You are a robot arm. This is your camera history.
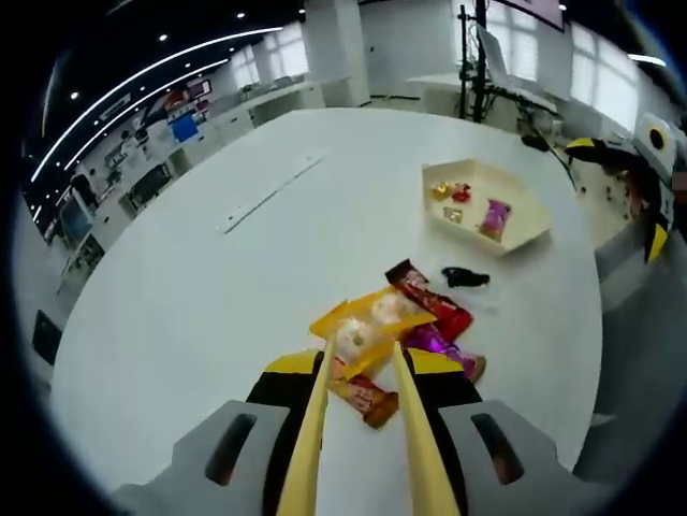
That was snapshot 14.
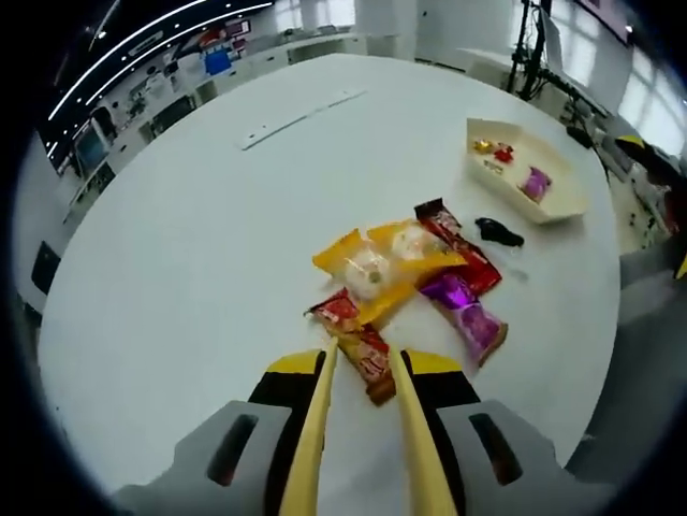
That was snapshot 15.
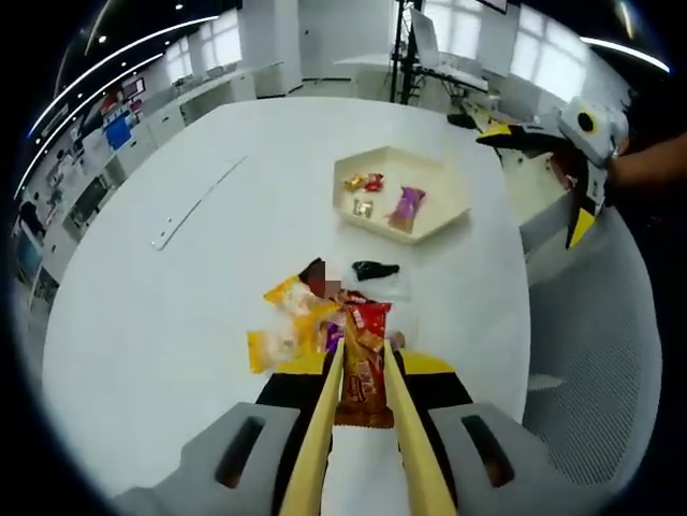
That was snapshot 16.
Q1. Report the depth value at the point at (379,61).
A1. Approximately 1.632 m.

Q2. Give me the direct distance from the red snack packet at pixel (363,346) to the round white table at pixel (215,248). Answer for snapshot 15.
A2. The distance is about 0.180 m.

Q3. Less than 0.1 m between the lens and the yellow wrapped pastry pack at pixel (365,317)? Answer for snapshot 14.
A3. no

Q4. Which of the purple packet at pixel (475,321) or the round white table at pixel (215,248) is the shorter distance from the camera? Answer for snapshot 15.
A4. The purple packet is nearer the lens.

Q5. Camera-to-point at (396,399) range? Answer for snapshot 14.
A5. The depth is 0.159 m.

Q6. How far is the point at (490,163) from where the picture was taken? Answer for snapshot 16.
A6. About 0.436 m.

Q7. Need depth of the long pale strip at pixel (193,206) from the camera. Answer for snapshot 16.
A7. The depth is 0.345 m.

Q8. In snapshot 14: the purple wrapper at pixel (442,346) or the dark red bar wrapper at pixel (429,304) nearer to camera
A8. The purple wrapper, I think.

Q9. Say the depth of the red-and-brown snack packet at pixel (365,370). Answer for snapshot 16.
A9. That's 0.119 m.

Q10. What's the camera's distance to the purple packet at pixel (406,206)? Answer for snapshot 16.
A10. 0.303 m.

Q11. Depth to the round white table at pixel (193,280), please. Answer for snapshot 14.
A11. Approximately 0.281 m.

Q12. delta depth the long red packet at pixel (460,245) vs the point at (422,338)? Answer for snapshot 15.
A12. By about 0.023 m.

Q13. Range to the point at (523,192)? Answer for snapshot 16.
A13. About 1.615 m.

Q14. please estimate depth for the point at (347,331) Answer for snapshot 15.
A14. I'd say 0.146 m.

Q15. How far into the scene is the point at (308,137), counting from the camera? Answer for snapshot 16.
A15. It's roughly 0.478 m from the lens.

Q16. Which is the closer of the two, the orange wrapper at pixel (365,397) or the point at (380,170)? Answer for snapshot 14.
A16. Going with the orange wrapper at pixel (365,397).

